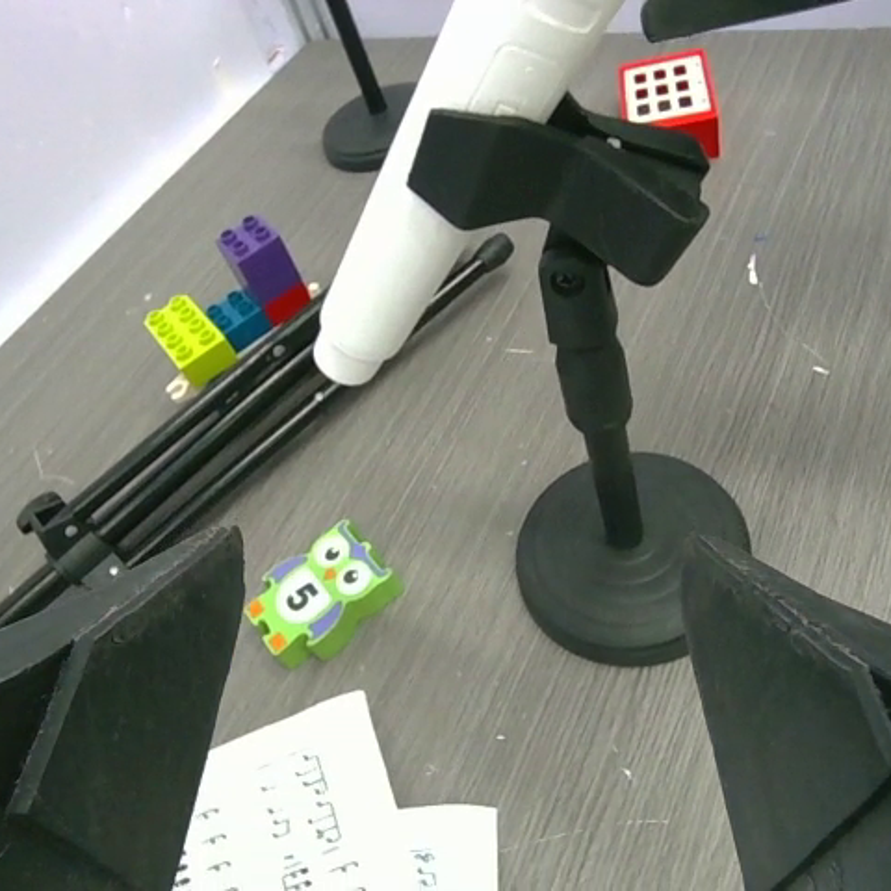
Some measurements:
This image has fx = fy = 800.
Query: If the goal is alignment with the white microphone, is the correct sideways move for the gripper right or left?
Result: right
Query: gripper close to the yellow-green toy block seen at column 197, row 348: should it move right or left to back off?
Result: right
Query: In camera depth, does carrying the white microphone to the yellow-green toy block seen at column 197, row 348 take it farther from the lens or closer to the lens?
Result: farther
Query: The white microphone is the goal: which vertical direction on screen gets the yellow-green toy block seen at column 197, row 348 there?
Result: up
